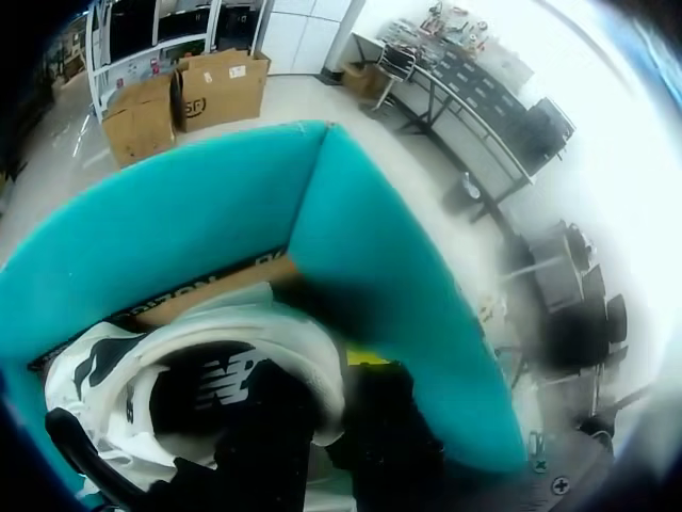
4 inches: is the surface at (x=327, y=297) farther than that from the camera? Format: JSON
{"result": true}

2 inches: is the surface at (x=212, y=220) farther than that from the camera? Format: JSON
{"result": true}

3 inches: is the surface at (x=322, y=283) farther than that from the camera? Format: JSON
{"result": true}

